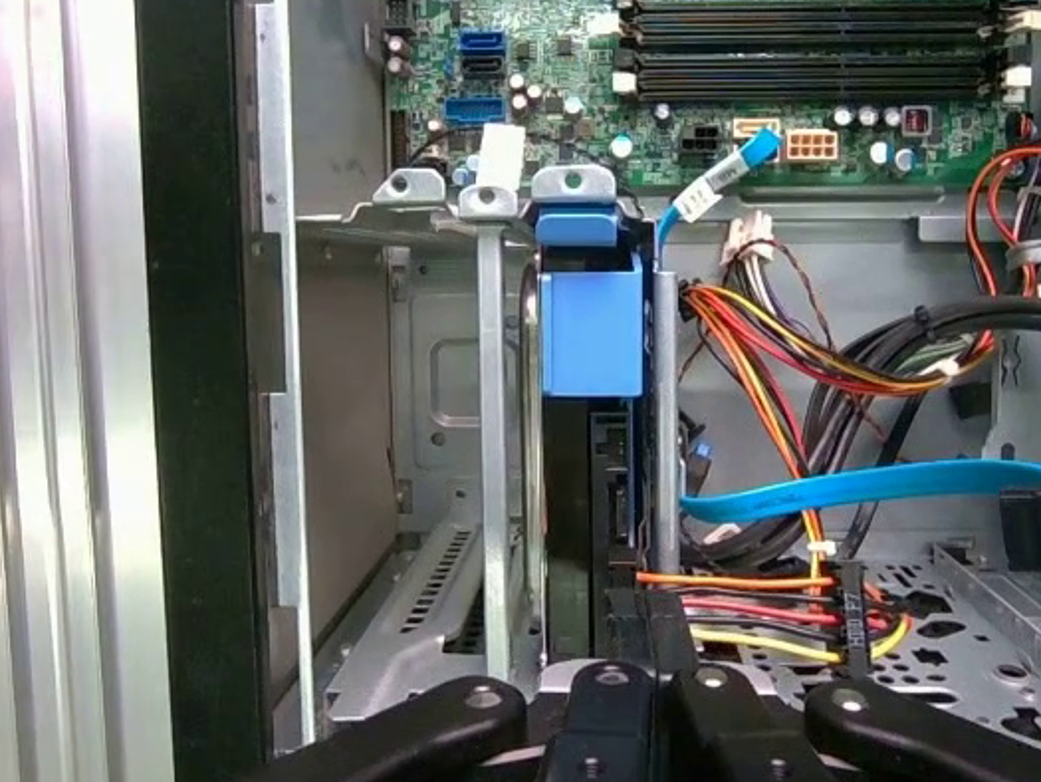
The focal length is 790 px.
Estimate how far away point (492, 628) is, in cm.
17.5
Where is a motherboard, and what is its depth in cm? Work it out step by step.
Pixel: (651, 2)
Opposite edges: (383, 17), (1024, 17)
Apparent span = 1024 - 383 = 641 px
Real span ≈ 23.3 cm
Depth = focal length · real span / apparent span = 790 · 23.3 / 641 = 28.7 cm
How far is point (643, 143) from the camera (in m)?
0.300
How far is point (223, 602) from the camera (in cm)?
15.5
